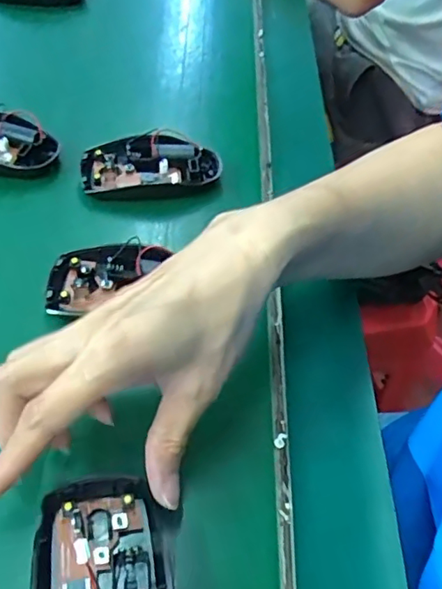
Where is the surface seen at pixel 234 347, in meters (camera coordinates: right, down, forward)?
(0.006, 0.024, 0.240)

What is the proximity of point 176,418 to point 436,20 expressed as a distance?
2.583 feet

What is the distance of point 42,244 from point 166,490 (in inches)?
8.85

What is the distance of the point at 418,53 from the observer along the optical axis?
2.766 feet

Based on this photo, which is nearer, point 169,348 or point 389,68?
point 169,348

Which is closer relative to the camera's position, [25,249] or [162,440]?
[162,440]

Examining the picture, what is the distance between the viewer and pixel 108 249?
354 mm

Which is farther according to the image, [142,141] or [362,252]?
[142,141]

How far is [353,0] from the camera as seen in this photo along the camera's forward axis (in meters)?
0.616

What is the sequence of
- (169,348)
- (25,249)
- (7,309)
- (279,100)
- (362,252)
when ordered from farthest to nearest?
1. (279,100)
2. (25,249)
3. (7,309)
4. (362,252)
5. (169,348)

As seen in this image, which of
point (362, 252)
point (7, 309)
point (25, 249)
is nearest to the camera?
point (362, 252)

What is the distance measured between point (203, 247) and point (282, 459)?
4.89 inches

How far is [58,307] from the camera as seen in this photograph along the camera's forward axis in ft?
1.077

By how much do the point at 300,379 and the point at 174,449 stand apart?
0.375ft

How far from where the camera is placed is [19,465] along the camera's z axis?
223mm

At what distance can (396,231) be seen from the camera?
314 mm

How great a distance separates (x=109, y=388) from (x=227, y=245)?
8.4cm

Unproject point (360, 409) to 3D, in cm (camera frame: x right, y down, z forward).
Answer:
(8.2, 6.9, 32.7)

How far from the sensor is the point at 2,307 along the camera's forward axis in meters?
0.354

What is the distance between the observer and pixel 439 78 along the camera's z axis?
2.869 ft

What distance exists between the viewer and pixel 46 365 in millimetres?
235

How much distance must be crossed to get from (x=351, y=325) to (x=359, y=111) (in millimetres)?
633

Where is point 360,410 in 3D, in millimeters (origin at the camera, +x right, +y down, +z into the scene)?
(82, 69, 326)
